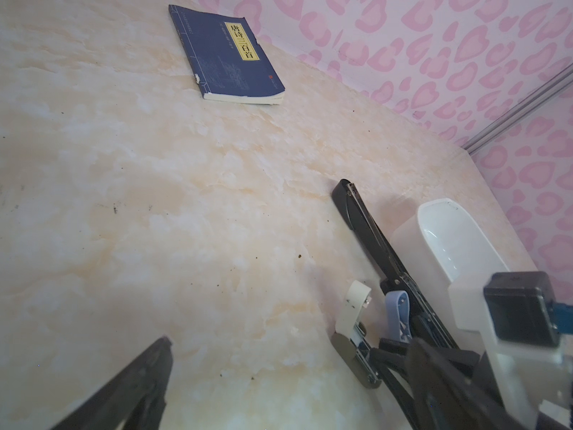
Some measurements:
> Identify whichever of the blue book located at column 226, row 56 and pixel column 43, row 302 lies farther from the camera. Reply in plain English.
The more distant is the blue book located at column 226, row 56.
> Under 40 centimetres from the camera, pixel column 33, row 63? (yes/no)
Yes.
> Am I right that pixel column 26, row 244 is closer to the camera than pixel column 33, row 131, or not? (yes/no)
Yes.
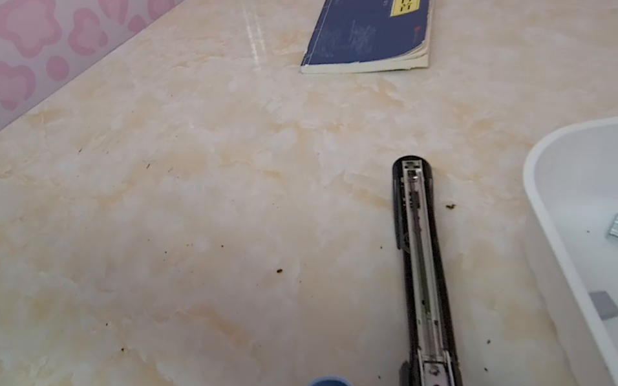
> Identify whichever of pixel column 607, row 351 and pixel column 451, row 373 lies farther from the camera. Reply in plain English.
The more distant is pixel column 451, row 373.
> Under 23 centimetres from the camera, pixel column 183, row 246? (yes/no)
No.
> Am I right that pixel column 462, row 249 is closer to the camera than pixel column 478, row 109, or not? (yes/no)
Yes.
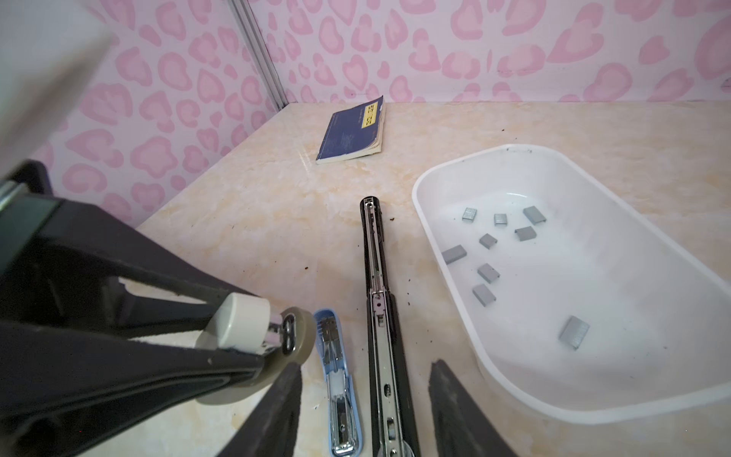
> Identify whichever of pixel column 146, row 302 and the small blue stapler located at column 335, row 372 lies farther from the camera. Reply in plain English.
The more distant is the small blue stapler located at column 335, row 372.
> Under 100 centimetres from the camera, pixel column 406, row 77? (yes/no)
Yes.
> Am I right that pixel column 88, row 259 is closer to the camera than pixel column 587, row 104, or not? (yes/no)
Yes.
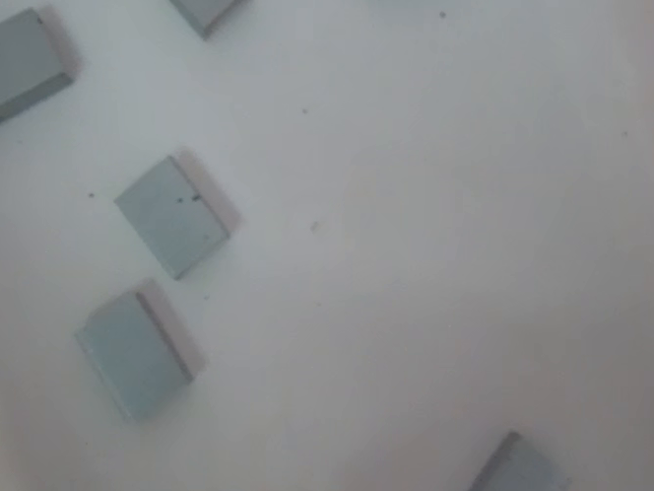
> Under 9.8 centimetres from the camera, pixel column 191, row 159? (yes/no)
No.
